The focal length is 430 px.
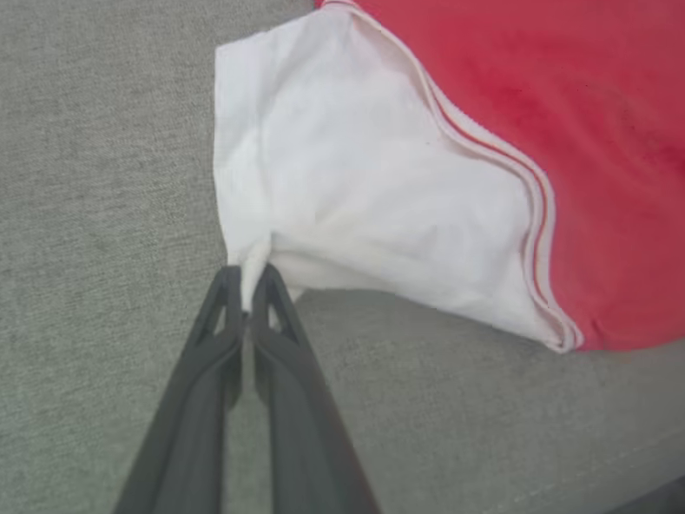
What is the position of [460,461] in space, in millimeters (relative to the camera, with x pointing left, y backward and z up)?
(-36, -141, -64)

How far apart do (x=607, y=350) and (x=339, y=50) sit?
0.14m

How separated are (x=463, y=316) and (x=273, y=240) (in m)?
0.07

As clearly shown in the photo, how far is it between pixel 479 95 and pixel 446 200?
0.05 metres

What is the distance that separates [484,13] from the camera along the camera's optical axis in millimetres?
190

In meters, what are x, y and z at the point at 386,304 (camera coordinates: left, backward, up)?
(-0.015, -0.153, -0.016)

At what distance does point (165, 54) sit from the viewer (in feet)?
0.54

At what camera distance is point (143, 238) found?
5.48 inches

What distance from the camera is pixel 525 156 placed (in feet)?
0.54

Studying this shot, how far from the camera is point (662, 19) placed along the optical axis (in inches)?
8.27

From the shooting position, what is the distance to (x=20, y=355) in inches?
4.72

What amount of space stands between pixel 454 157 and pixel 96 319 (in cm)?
13.6

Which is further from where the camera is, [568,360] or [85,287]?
[568,360]

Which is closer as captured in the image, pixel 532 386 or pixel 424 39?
pixel 532 386

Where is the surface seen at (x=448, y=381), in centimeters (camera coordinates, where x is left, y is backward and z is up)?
(-3.4, -14.9, -4.1)

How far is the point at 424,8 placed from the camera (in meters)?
0.18

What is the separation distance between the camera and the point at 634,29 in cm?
20.4

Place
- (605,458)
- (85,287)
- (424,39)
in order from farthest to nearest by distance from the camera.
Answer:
(424,39) > (605,458) > (85,287)

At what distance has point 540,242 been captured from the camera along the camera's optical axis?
0.16 meters

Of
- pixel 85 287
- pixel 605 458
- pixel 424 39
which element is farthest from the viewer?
pixel 424 39

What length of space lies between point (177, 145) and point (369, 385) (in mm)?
110

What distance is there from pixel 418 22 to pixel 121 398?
0.600 ft

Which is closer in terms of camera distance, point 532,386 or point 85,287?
point 85,287
